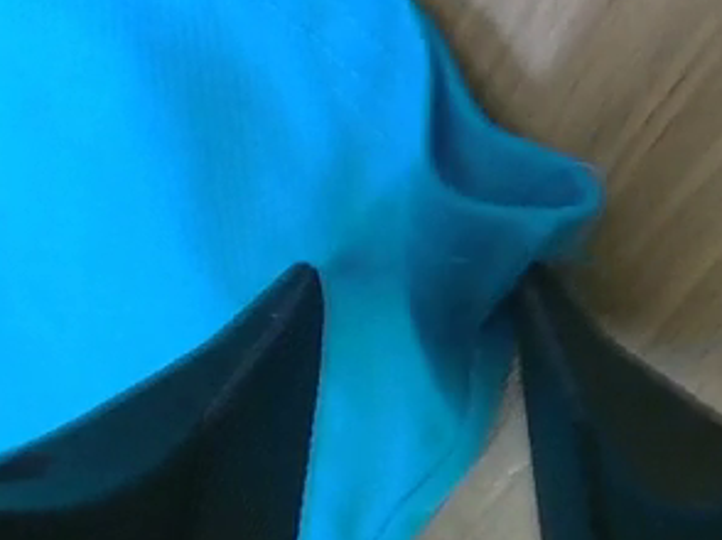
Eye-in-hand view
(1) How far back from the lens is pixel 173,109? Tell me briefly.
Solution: Looking through the camera, pixel 173,109 is about 16.4 cm away.
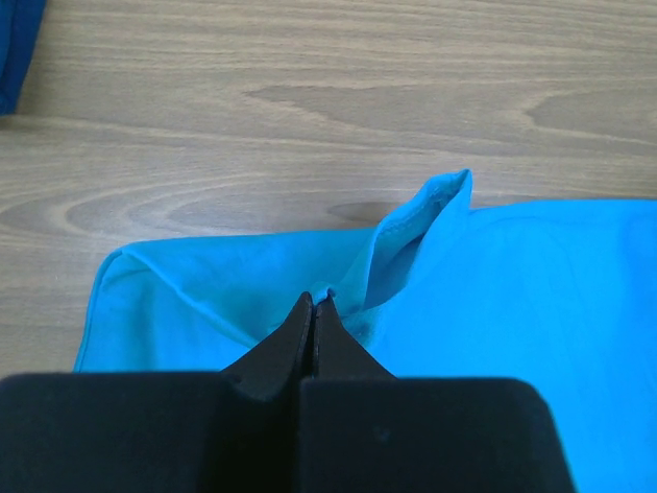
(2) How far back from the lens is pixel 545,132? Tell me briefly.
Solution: Looking through the camera, pixel 545,132 is about 28.2 cm away.
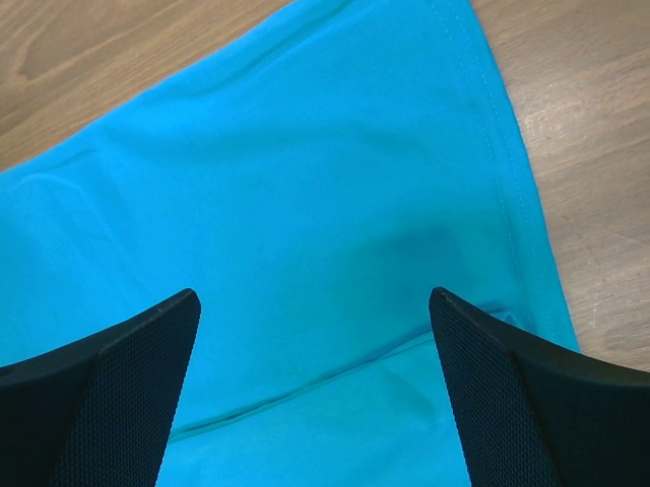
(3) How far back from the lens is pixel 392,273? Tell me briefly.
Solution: Looking through the camera, pixel 392,273 is about 22.2 cm away.
